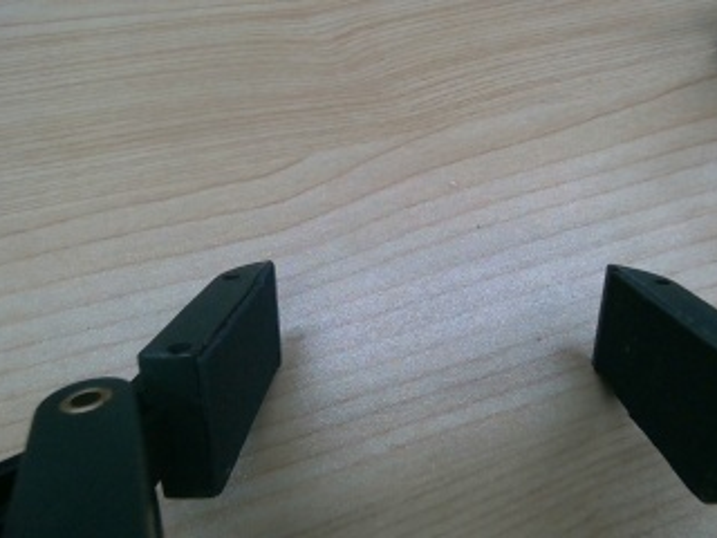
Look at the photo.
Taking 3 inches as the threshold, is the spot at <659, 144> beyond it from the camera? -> yes
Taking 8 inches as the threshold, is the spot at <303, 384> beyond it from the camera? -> no
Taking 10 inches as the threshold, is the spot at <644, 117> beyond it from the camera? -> no
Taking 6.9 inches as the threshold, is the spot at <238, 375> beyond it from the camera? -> no
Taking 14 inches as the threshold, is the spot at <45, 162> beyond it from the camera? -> no
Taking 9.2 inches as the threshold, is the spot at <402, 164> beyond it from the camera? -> no
